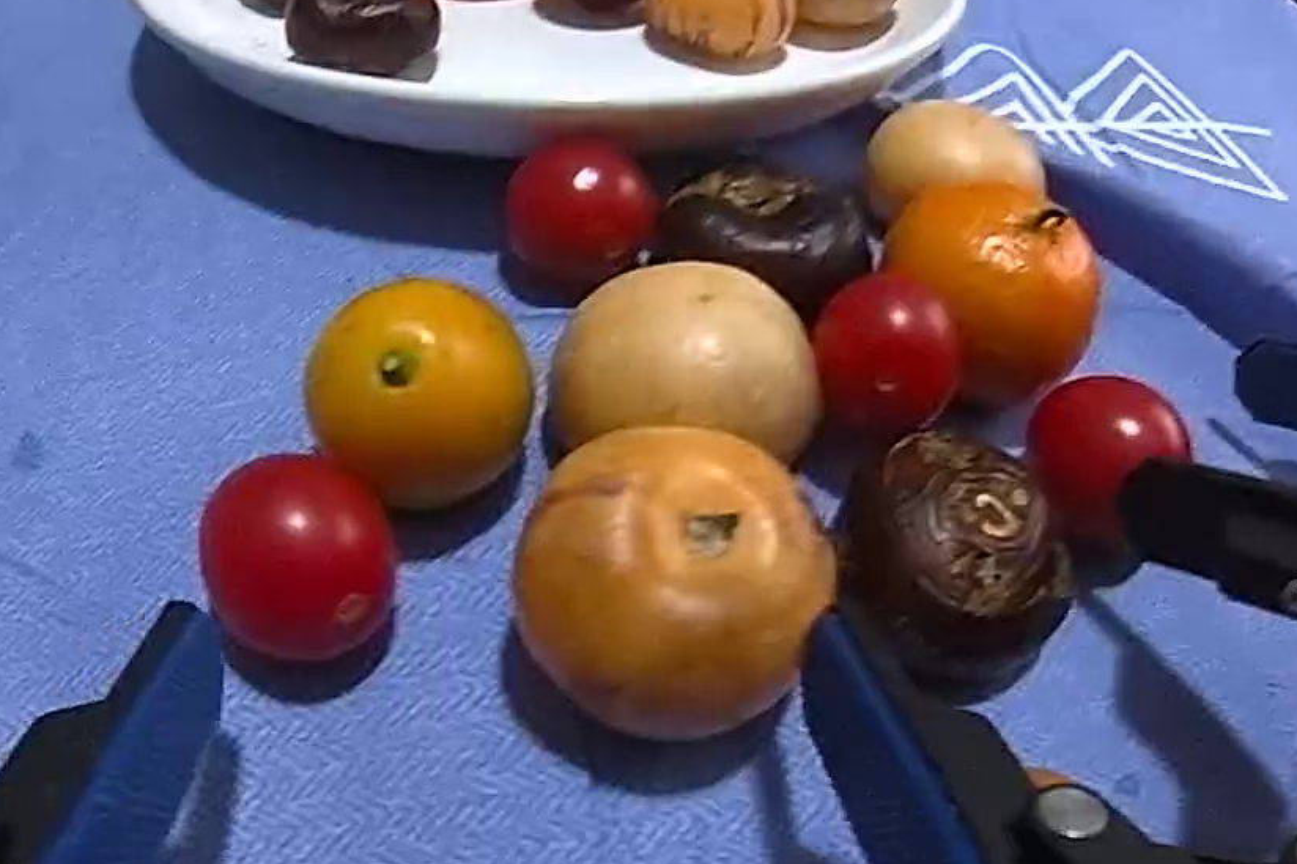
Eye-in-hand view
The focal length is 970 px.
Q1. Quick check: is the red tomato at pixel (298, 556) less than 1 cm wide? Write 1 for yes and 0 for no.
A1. 0

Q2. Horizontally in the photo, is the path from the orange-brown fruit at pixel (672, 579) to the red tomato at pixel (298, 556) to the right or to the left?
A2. left

